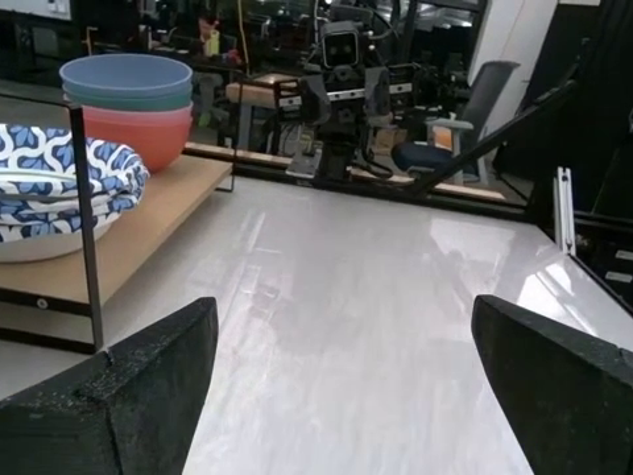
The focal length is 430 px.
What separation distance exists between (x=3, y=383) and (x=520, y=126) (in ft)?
2.413

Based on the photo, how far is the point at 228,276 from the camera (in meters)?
0.452

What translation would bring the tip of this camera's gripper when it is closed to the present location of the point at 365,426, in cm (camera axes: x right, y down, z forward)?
(2.7, 11.3, 19.0)

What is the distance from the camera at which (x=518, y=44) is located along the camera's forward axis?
3.523 meters

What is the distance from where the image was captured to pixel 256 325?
37.6 centimetres

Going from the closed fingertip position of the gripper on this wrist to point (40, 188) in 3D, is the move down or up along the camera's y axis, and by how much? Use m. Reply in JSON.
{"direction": "up", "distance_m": 0.053}

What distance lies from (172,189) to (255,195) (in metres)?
0.176

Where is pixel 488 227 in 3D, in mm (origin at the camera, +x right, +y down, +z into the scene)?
(292, -17, 731)

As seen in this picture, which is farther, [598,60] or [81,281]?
[598,60]

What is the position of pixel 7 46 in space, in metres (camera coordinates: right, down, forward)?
(-2.504, -1.542, 3.381)

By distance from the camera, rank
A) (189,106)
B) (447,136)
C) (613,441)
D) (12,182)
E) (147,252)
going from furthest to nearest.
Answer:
(447,136), (189,106), (147,252), (12,182), (613,441)

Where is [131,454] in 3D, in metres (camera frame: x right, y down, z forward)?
(-0.029, 0.034, 0.065)

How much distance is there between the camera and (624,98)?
0.732 meters

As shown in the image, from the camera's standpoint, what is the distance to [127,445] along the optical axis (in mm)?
63

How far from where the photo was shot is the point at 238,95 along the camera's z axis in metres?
2.089

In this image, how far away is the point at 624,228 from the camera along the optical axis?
0.752 metres

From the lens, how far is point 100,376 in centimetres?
6.4

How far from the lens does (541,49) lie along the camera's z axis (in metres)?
3.545

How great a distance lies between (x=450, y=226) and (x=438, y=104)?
1.843m

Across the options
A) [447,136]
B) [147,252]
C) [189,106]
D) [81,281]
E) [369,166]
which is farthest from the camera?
[447,136]

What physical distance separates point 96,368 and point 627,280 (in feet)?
3.031

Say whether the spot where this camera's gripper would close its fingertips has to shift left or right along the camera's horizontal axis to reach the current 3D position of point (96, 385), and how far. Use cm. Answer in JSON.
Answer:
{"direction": "left", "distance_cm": 4.0}

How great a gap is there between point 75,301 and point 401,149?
8.697 ft

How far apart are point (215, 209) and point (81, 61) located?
0.809 ft

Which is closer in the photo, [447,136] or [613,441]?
[613,441]

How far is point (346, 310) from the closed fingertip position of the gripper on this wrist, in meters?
0.327

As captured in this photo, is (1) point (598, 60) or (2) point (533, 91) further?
(2) point (533, 91)
